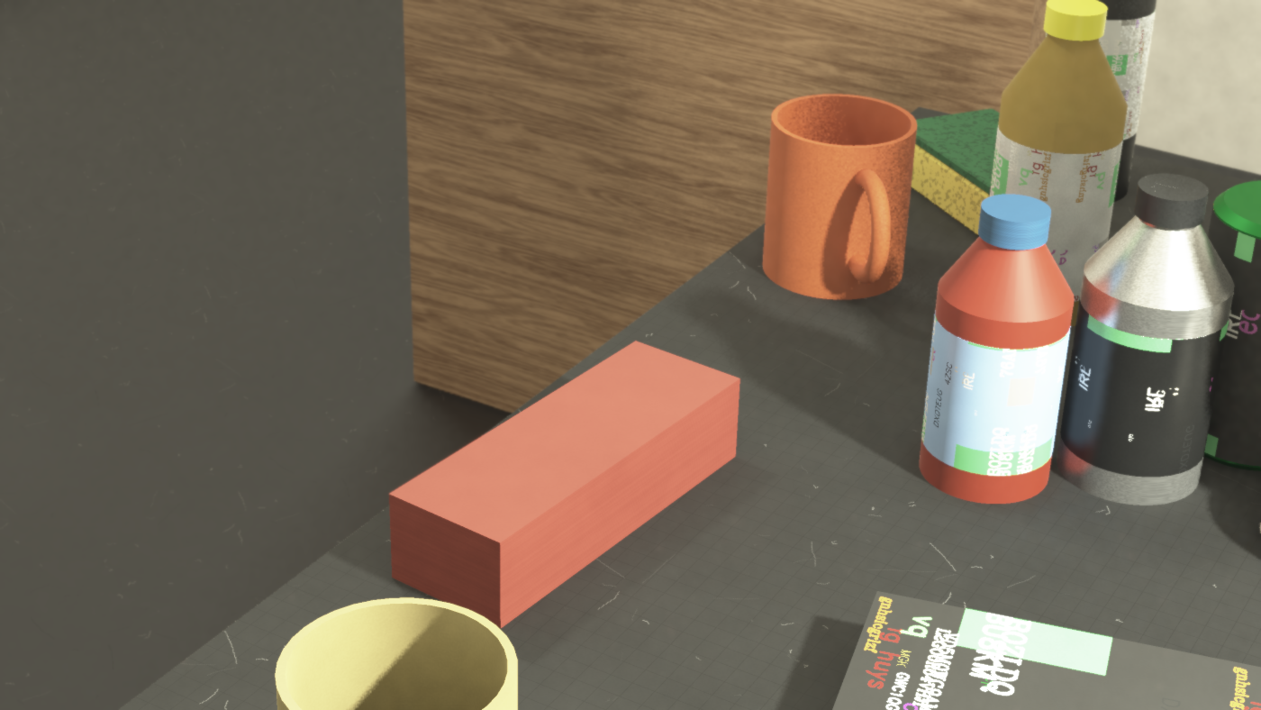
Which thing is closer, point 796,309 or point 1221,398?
point 1221,398

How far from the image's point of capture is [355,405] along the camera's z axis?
8.423ft

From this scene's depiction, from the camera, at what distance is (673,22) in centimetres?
220.4

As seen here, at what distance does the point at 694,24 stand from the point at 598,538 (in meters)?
1.39

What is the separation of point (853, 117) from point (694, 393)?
273 millimetres

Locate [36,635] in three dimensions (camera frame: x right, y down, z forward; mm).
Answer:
(-618, 292, 2126)

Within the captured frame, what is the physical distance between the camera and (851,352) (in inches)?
41.16

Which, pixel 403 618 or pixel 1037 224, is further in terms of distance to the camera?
pixel 1037 224

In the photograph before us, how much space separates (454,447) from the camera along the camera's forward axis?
8.150 feet

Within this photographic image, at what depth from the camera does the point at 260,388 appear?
8.530 feet

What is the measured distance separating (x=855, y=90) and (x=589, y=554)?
132.8 cm

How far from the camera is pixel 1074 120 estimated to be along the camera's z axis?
1.02 meters

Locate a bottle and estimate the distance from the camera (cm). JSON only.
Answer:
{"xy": [1065, 135], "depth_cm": 102.4}

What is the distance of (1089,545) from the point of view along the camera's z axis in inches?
35.14

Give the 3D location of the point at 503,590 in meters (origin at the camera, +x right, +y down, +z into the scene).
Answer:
(-0.051, 0.095, 0.820)

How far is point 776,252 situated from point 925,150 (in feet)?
0.51

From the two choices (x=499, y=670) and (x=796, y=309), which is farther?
(x=796, y=309)

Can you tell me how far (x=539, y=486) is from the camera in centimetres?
84.6
